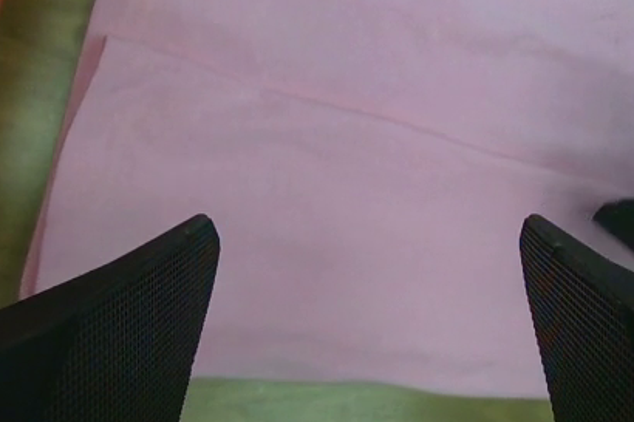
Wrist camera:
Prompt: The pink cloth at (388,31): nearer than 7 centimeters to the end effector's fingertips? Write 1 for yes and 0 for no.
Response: 0

